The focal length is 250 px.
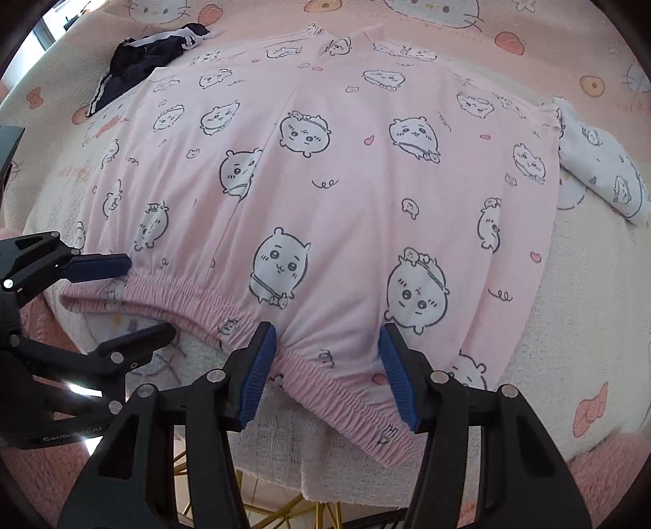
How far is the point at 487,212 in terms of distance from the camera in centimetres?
13.2

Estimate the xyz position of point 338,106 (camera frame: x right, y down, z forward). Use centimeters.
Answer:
(1.1, -12.1, 15.4)

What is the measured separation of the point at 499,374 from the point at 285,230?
15.1 centimetres

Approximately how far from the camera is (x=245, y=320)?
0.119m

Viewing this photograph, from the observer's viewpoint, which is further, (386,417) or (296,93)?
(296,93)

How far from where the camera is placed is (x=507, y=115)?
15.5cm

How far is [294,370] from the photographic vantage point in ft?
0.362

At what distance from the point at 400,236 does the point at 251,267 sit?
0.081 m

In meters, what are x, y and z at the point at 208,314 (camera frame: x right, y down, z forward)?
(-0.059, 0.022, 0.118)

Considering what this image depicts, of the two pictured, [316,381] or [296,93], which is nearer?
[316,381]

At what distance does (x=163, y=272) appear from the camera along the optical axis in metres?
0.127

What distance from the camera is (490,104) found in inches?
6.35

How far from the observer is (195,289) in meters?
0.123

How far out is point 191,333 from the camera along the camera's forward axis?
0.121m

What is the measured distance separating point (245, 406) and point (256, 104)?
0.631 feet

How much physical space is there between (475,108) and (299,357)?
0.808 feet
